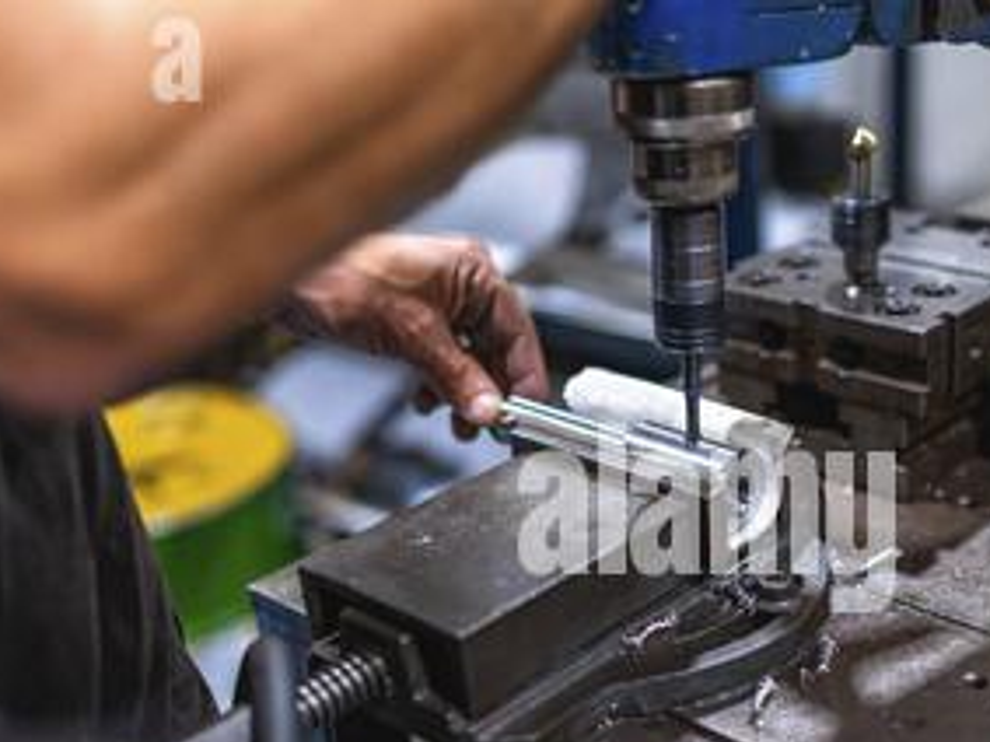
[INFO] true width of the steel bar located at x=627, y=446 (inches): 1
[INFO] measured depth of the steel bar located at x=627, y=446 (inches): 46
